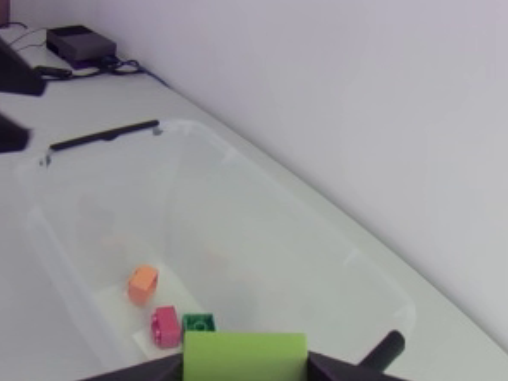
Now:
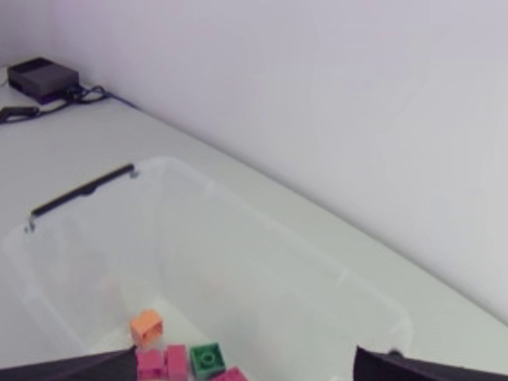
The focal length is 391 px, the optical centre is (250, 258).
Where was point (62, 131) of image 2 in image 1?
[92, 95]
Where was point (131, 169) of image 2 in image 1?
[155, 125]
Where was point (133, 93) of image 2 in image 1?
[166, 71]
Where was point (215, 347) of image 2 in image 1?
[209, 318]
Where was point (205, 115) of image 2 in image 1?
[234, 101]
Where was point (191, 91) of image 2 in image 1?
[224, 76]
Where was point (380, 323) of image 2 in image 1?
[382, 308]
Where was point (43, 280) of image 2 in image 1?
[50, 218]
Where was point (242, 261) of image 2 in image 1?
[251, 231]
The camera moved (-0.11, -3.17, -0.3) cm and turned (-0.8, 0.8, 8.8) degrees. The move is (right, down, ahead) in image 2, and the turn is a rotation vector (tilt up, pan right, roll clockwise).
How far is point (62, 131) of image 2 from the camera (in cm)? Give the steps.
Match in image 1: (92, 95)
Lens distortion: too large to triangulate
Estimated depth ≈ 72.0 cm
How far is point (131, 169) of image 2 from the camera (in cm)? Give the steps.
Match in image 1: (155, 125)
Lens distortion: too large to triangulate
Estimated depth ≈ 33.9 cm
